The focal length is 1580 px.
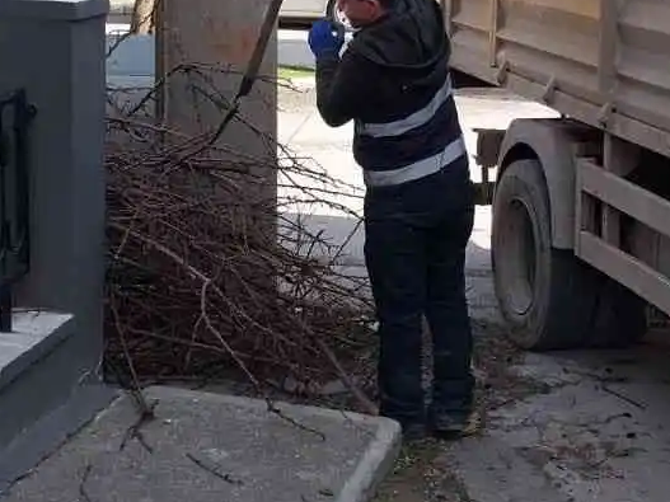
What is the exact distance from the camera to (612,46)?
18.8ft

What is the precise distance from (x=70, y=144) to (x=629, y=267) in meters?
2.15

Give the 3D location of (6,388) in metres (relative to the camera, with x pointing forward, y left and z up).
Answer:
(4.81, 0.98, -0.41)

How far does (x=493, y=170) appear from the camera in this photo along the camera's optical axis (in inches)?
305

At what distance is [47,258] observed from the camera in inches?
205

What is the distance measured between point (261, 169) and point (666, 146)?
1793 millimetres

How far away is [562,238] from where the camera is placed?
21.3 ft

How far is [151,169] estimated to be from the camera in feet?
19.9

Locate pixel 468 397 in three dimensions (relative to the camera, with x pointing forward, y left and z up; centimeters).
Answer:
(577, -49, -53)

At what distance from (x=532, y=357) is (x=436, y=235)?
158 cm

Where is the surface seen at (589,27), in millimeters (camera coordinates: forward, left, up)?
(5889, -961, 844)

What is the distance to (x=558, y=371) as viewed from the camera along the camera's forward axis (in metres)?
6.74

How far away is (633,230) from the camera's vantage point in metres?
5.97

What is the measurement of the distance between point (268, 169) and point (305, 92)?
803 cm

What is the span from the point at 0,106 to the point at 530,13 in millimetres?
2588

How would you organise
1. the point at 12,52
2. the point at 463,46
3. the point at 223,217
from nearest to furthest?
the point at 12,52 → the point at 223,217 → the point at 463,46

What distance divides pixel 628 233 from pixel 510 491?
3.98 feet

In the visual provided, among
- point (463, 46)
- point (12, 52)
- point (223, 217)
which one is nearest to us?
point (12, 52)

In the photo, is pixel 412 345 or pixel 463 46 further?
pixel 463 46

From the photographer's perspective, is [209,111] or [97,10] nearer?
[97,10]

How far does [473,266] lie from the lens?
9013 millimetres

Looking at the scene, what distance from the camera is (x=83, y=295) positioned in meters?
5.34
